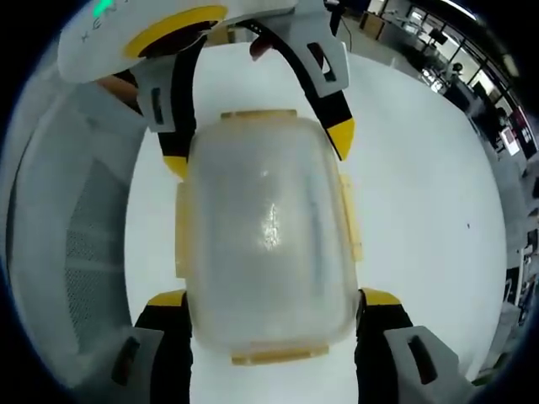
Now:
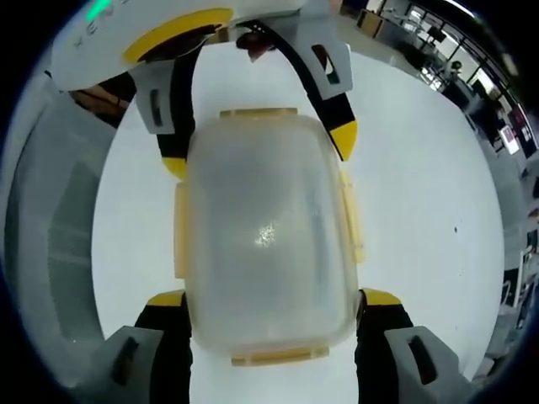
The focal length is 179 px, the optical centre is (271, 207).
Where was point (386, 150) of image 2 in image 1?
[417, 157]
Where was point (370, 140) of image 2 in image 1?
[405, 148]
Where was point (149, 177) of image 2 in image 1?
hidden
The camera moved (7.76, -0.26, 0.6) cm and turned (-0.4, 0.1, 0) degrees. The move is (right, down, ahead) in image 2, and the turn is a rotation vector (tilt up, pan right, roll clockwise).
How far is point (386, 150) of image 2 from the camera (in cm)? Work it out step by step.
In image 1: (417, 157)
Lens distortion: too large to triangulate
Depth ~ 21.3 cm
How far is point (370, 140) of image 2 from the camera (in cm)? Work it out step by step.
In image 1: (405, 148)
Lens distortion: too large to triangulate
Depth ~ 21.4 cm
